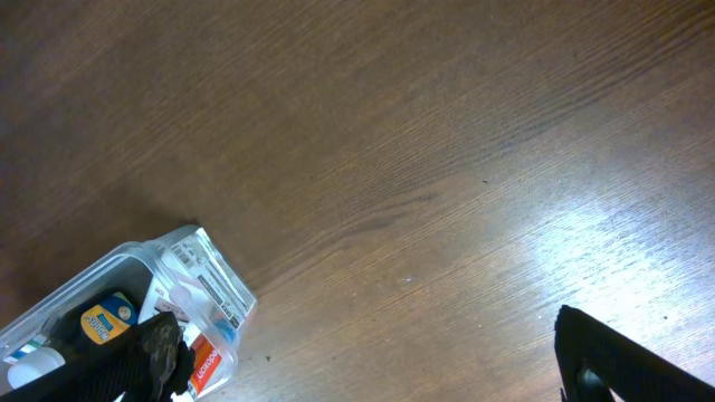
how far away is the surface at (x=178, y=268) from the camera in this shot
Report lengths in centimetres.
about 28.9 centimetres

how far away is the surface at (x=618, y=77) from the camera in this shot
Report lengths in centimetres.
about 30.3 centimetres

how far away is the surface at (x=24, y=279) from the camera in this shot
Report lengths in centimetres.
about 39.1 centimetres

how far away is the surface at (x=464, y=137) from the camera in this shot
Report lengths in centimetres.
about 32.4 centimetres

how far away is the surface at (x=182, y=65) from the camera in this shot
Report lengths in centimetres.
about 32.8 centimetres

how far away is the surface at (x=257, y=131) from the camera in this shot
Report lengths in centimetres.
about 33.6 centimetres

